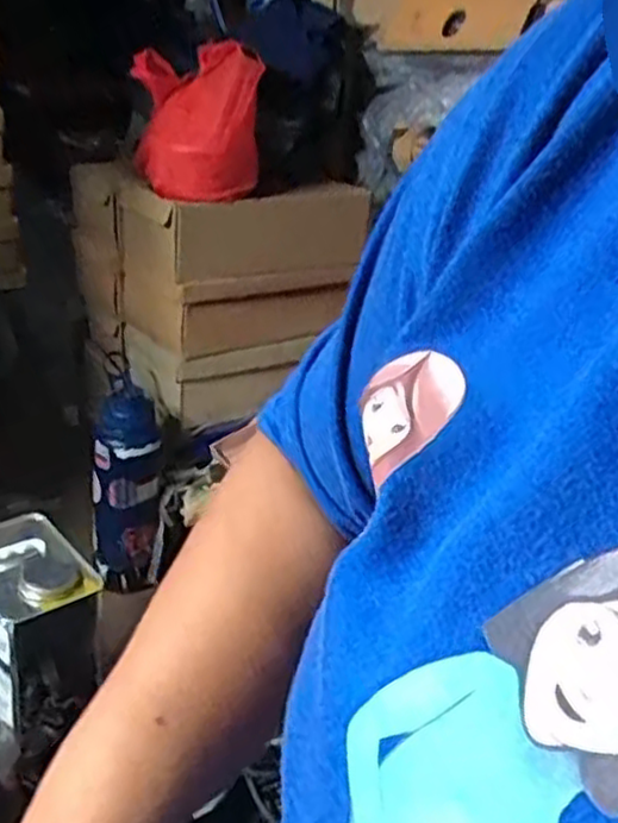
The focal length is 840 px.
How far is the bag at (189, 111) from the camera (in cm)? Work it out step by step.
Edges: (210, 42), (210, 203)
Physical size ≈ 21.1 cm
Size in pixels = 203 - 42 = 161 px
Distance = focal length * physical size / size in pixels = 840 * 21.1 / 161 = 110.1 cm
